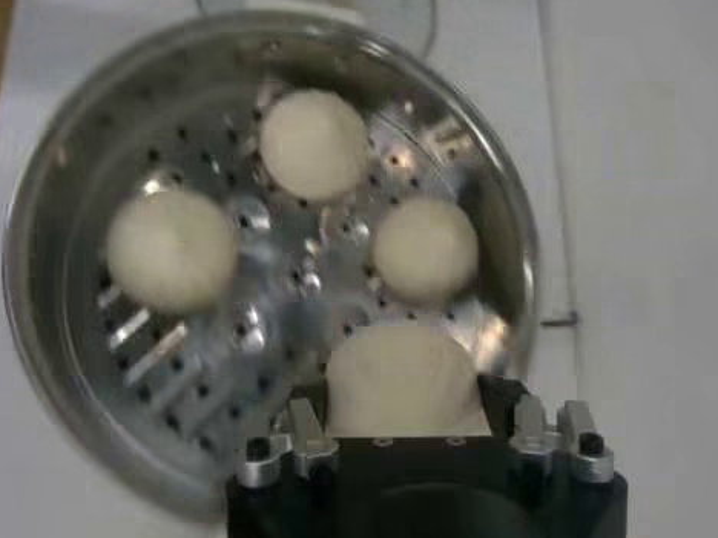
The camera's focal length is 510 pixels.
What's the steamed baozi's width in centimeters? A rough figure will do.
approximately 7 centimetres
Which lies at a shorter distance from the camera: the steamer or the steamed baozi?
the steamer
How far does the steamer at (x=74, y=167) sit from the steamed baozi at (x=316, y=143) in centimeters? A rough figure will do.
approximately 14 centimetres
